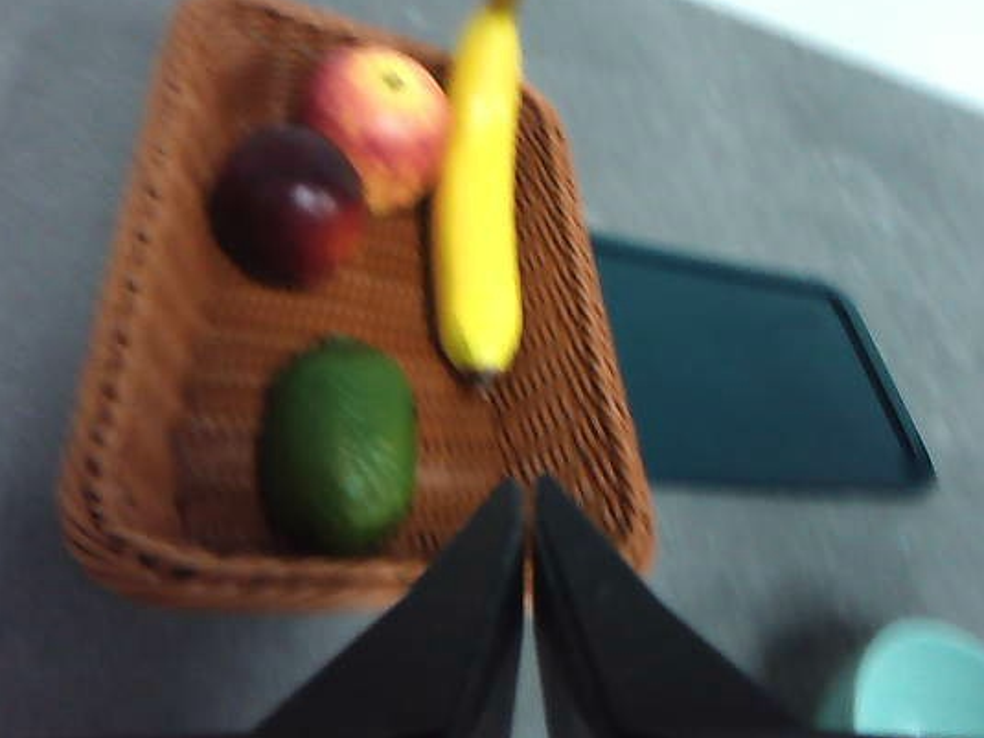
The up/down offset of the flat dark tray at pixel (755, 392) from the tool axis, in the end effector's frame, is 6 inches down.
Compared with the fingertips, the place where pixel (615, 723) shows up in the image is lower.
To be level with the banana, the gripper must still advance 11 inches.
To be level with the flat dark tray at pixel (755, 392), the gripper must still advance 13 inches.
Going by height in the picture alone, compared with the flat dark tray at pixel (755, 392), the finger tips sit lower.
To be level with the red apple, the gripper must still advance 10 inches.
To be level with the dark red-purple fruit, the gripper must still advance 8 inches.
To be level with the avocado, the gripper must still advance 5 inches.
